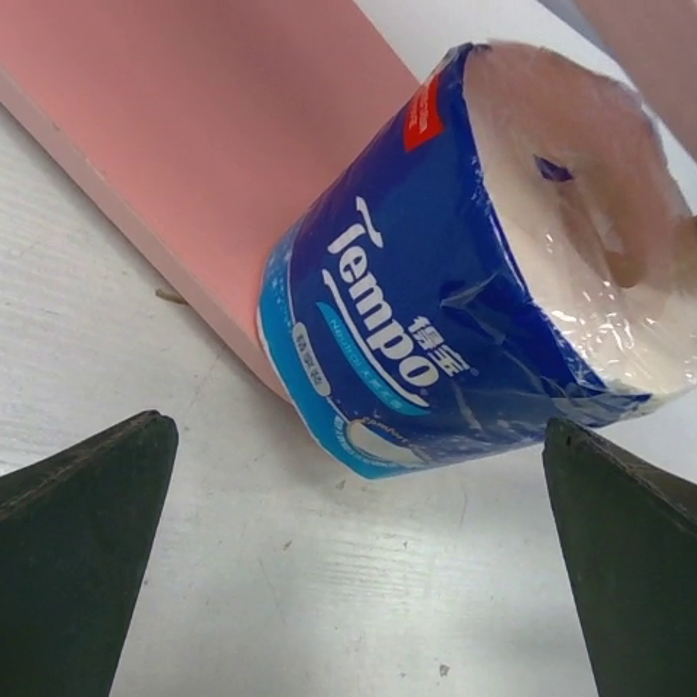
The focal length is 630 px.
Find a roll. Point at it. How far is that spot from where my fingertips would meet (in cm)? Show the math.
Where the fingertips would meet: at (355, 428), depth ≈ 14.9 cm
Roll: at (494, 296), depth ≈ 14.0 cm
Ahead = object depth - fingertip depth = 14.0 - 14.9 = -0.9 cm
Right of the fingertips ≈ 3.1 cm
Down from the fingertips ≈ -3.0 cm
Straight-line distance = sqrt(ahead^2 + right^2 + down^2) = sqrt((-0.9)^2 + 3.1^2 + (-3.0)^2) = 4.4 cm
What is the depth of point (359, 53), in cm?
30.5
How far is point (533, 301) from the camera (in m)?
0.136
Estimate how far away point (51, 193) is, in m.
0.229
